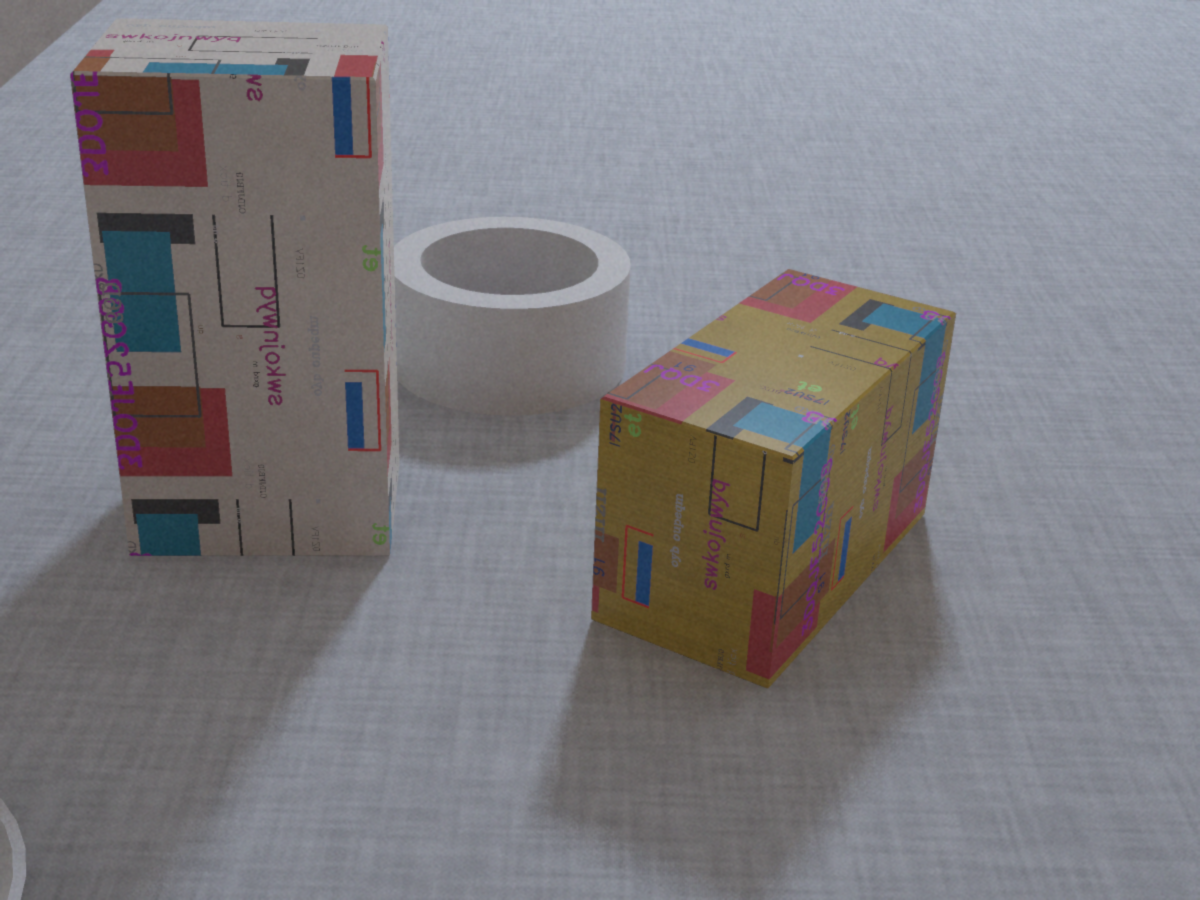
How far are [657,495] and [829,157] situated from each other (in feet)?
1.73

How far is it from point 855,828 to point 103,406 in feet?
1.19

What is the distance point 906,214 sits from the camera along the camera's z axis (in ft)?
2.91

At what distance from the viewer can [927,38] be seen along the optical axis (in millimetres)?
1234

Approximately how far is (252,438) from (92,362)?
0.19 metres

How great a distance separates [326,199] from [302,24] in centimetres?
7.4

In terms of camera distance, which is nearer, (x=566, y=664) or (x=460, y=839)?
(x=460, y=839)

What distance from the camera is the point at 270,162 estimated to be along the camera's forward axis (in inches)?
19.22

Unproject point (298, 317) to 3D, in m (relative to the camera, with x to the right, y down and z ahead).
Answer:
(-0.097, -0.043, 0.514)

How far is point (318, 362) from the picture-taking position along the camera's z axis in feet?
1.71

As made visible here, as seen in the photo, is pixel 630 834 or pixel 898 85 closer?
pixel 630 834

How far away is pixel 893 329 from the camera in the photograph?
1.779ft

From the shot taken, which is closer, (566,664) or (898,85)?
(566,664)

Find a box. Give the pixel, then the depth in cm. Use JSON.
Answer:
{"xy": [245, 282], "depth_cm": 50.7}

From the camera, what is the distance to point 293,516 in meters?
0.55

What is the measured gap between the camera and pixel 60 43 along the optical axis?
1.13 meters

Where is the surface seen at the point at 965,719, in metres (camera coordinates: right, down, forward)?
(0.113, 0.083, 0.492)

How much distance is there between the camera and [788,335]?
0.54 m
